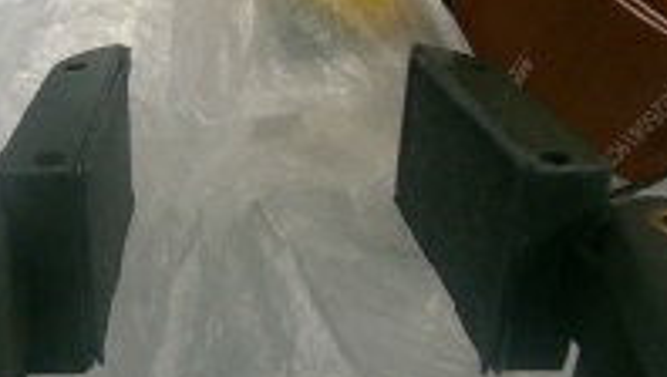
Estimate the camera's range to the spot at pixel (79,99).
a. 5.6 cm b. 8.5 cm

b

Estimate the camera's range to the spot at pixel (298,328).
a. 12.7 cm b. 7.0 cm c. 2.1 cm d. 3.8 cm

a

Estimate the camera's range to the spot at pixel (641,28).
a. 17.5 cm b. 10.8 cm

b

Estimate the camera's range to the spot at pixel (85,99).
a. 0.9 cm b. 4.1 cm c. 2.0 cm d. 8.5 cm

d

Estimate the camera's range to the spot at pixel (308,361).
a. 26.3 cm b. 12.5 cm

b

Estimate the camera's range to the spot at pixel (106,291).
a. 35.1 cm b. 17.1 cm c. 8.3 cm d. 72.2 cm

c

